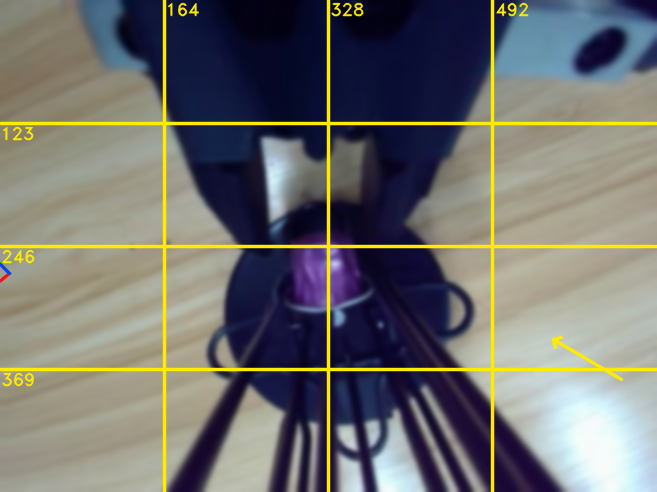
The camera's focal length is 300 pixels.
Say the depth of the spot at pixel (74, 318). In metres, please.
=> 0.161
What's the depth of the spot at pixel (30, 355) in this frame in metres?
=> 0.163
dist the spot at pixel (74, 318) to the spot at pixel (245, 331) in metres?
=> 0.094
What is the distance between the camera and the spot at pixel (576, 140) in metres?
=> 0.149
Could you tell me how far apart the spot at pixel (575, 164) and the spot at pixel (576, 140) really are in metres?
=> 0.012
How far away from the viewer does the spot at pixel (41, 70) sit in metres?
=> 0.152
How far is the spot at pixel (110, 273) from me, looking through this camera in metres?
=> 0.159
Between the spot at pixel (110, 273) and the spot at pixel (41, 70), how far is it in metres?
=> 0.111
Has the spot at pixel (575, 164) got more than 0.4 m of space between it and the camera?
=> nope
